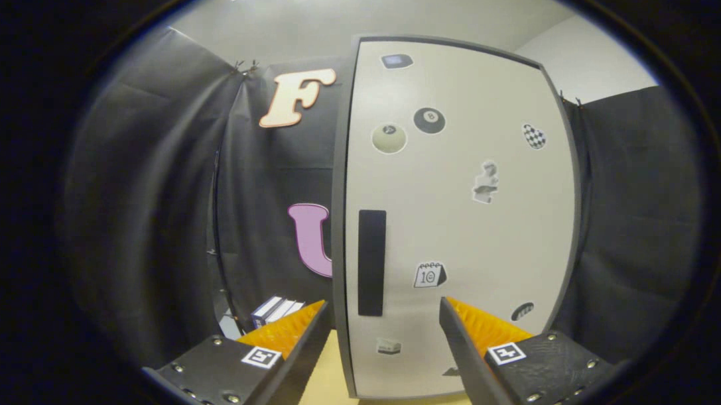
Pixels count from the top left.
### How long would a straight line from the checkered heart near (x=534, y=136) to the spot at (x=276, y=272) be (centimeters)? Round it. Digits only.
85

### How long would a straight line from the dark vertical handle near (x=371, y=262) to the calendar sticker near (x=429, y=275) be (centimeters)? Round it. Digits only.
8

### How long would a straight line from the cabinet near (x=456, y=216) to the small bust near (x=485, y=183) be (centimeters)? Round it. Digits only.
7

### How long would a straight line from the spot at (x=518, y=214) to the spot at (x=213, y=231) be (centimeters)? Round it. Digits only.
96

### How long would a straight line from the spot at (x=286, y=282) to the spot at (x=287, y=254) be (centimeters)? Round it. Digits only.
12

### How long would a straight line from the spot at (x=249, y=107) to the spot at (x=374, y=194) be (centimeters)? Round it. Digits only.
83

